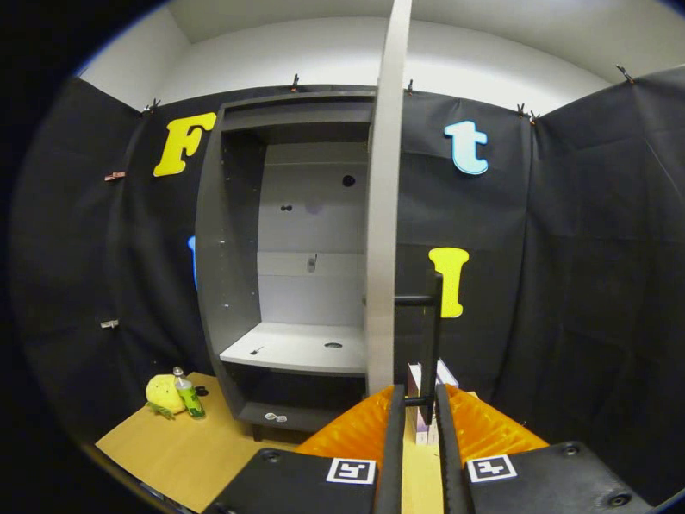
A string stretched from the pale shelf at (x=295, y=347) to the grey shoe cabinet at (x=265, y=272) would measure 12 in.
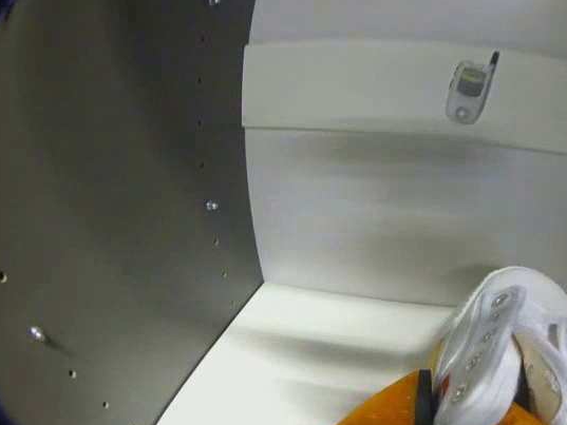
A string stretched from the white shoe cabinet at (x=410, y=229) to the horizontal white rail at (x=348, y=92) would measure 5 in.
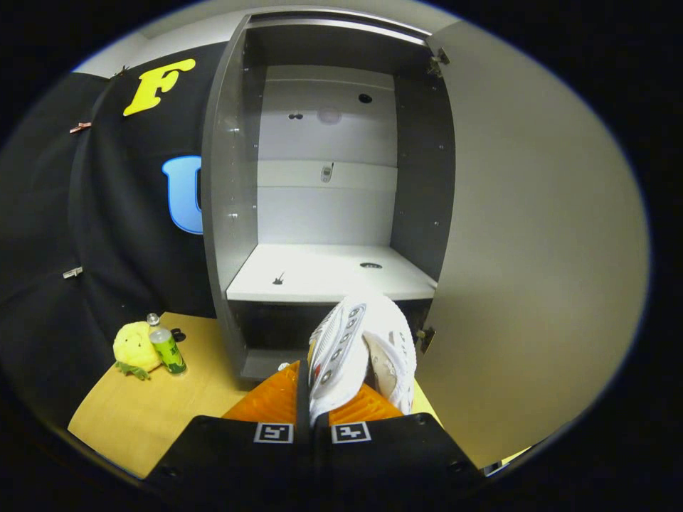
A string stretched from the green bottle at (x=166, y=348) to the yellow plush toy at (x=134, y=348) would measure 5 in.
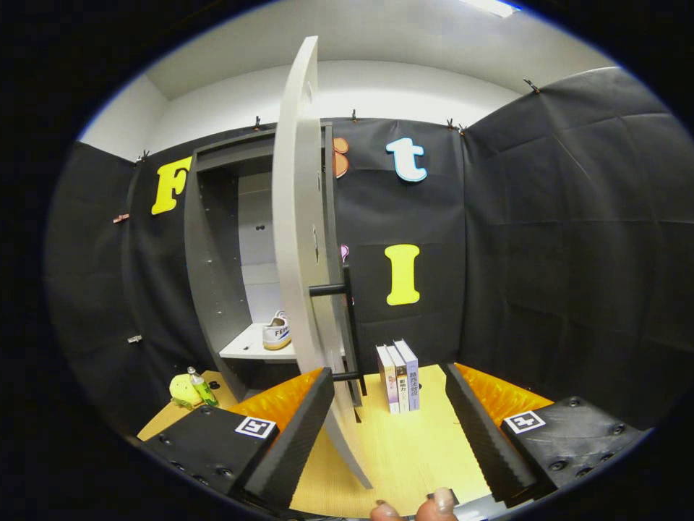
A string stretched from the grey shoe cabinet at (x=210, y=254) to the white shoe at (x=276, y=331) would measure 12 in.
